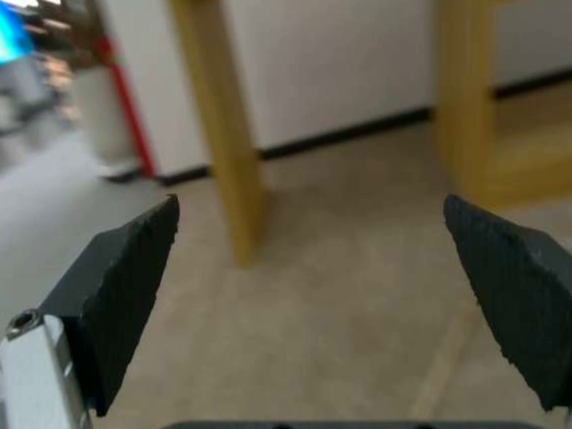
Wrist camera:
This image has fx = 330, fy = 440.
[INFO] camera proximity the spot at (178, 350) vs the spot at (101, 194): The spot at (178, 350).
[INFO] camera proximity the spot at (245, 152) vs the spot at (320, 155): The spot at (245, 152).
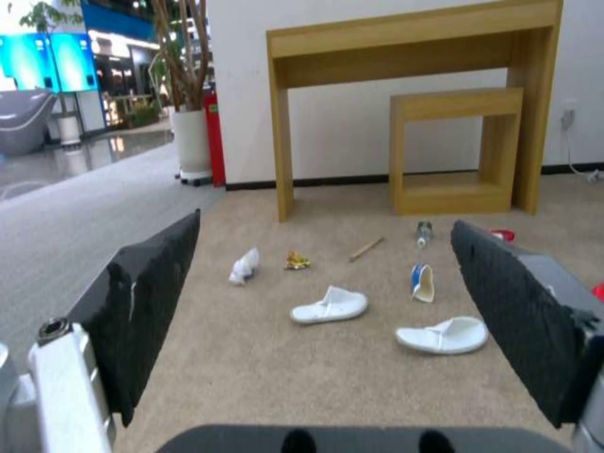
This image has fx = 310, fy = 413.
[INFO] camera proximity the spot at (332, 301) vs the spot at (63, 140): The spot at (332, 301).
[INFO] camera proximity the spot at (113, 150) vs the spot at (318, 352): The spot at (318, 352).
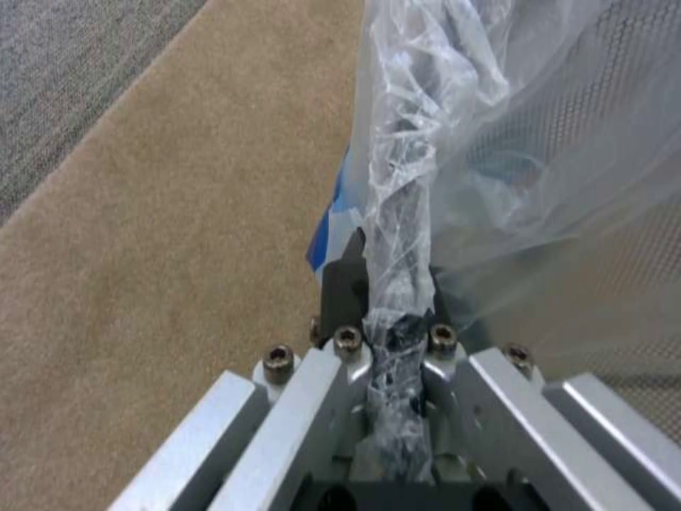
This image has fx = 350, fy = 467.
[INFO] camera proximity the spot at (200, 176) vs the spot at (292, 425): The spot at (292, 425).
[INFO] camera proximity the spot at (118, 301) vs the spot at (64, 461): The spot at (64, 461).
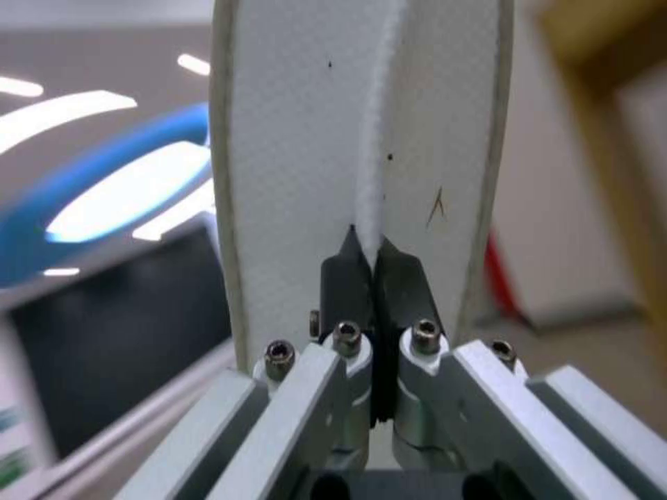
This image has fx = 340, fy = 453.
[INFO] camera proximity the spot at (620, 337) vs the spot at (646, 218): The spot at (646, 218).
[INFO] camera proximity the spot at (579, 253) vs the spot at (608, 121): The spot at (608, 121).
